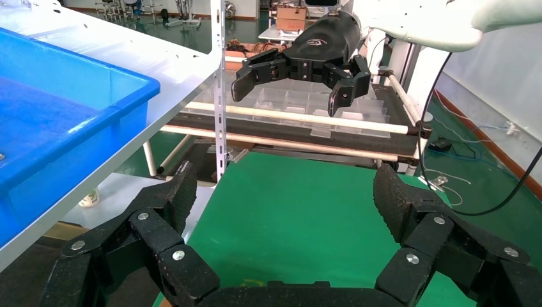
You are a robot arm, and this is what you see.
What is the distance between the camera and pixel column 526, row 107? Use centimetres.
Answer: 241.0cm
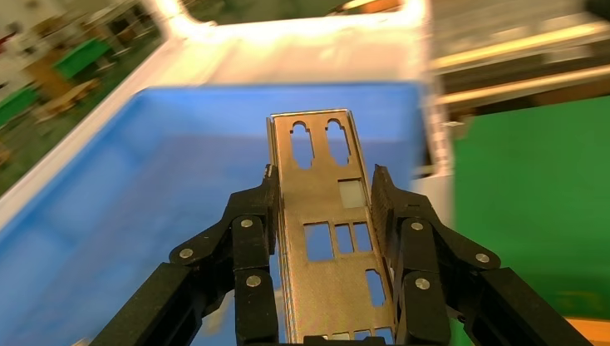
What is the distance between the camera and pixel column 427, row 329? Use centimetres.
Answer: 8.2cm
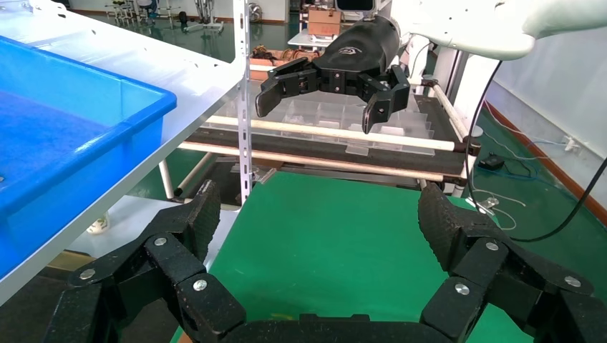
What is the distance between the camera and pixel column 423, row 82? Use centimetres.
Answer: 153.4cm
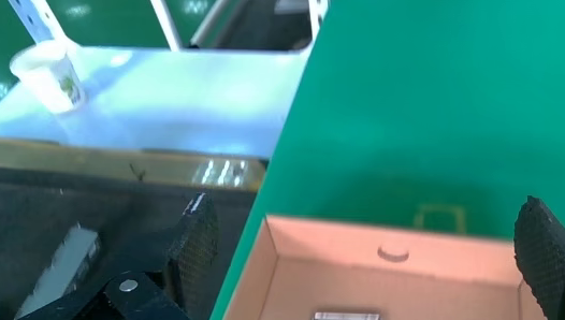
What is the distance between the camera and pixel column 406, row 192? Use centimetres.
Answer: 37.4cm
